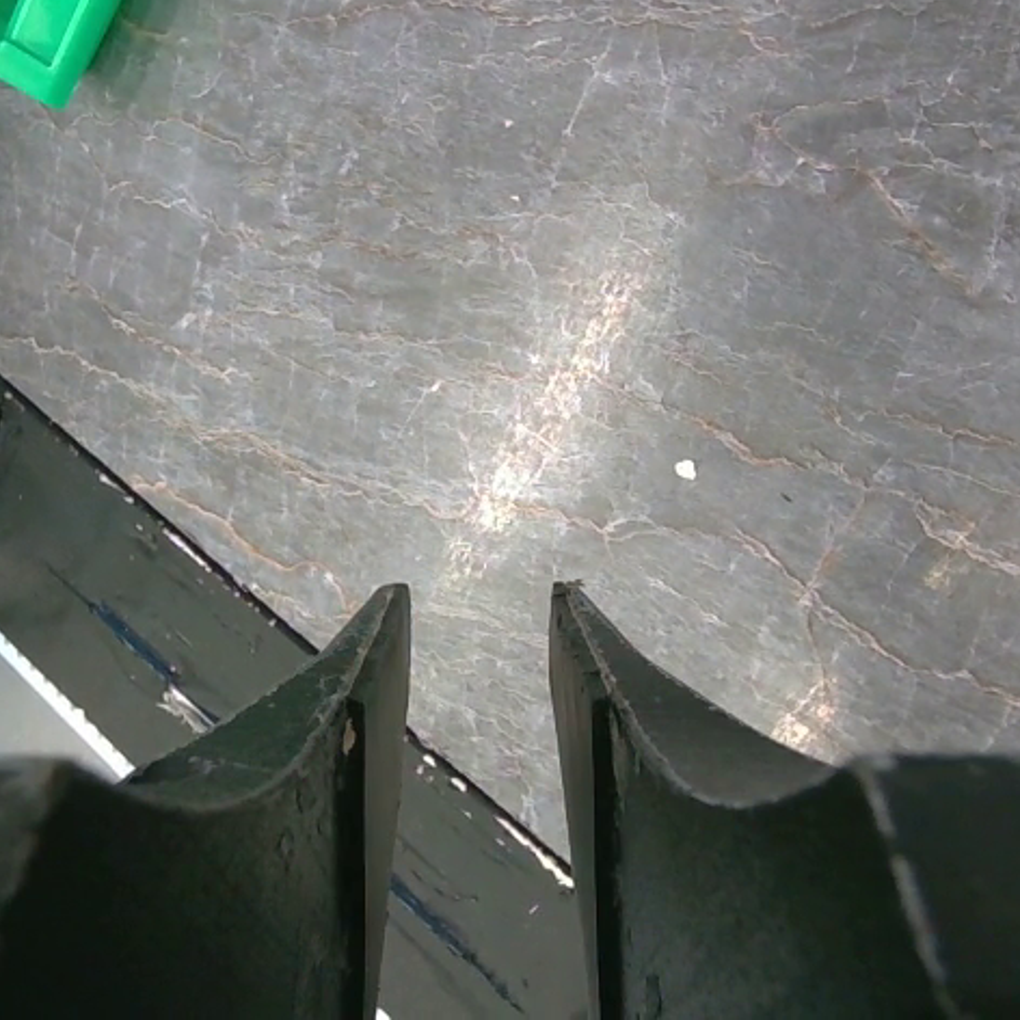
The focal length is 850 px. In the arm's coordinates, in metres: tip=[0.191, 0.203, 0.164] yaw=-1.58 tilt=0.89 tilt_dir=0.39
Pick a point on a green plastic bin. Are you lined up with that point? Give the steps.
Green plastic bin: pixel (33, 35)
Where the gripper would land if lowered vertically: (675, 520)
Gap right in the picture ≈ -0.246 m
Gap up in the picture ≈ 0.191 m
Picture right, in the arm's axes = (cos(yaw), sin(yaw)) = (cos(-1.58), sin(-1.58)) = (-0.009, -1.000)
Picture up, in the arm's axes = (-sin(yaw), cos(yaw)) = (1.000, -0.009)
Move = gap right * picture right + gap up * picture up = -0.246 * (-0.009, -1.000) + 0.191 * (1.000, -0.009) = (0.193, 0.244) m
Target = tip + move = (0.191, 0.203) + (0.193, 0.244) = (0.384, 0.447) m
Length of the move = sqrt(0.193^2 + 0.244^2) = 0.311 m
Lined up (within 0.02 m)? 0.311 >= 0.02, so no
